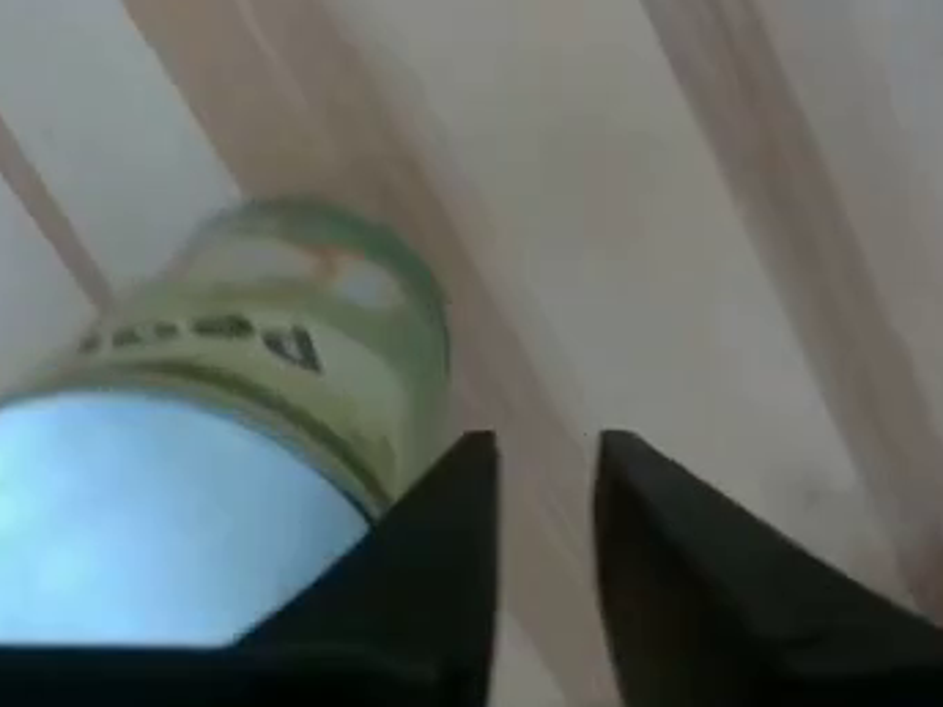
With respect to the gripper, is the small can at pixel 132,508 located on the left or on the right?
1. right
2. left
2
